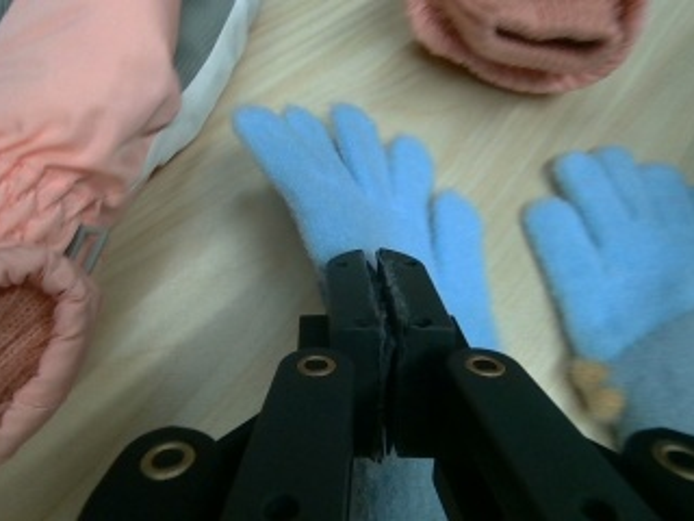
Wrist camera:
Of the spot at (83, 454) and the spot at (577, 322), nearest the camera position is the spot at (83, 454).
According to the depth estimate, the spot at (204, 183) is 15.4 cm from the camera.
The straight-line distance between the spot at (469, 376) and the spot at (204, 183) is 11.5 cm.
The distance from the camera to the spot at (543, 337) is 15.8 cm.
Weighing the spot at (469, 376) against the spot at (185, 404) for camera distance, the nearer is the spot at (469, 376).
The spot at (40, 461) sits 11.2 cm from the camera.
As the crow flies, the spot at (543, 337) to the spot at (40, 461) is 15.0 cm.
